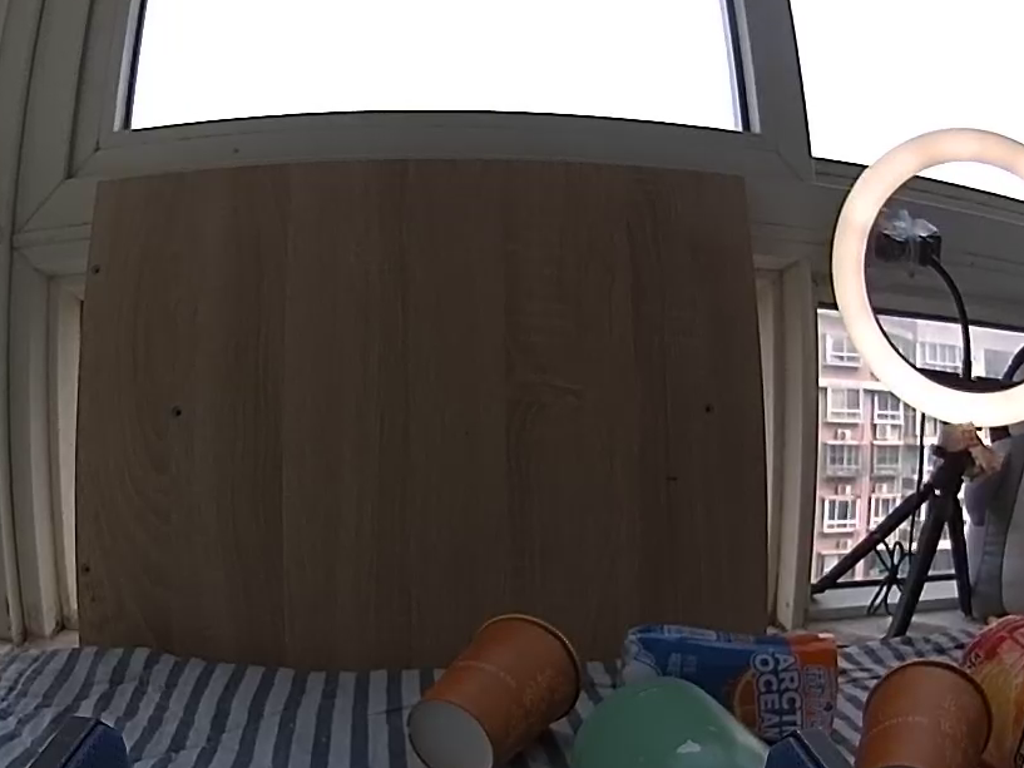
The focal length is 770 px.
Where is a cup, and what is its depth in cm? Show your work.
Position in the image: (517, 679)
Edges: (458, 657), (530, 742)
Size in pixels = √((530 − 458)² + (742 − 657)²) = 111 px
Real size ≈ 5.9 cm
Depth = focal length × real size / size in pixels = 770 × 5.9 / 111 = 40.9 cm
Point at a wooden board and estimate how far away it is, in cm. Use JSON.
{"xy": [384, 407], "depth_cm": 58.0}
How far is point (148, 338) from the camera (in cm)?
57.6
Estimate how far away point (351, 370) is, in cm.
58.0
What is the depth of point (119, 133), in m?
0.61
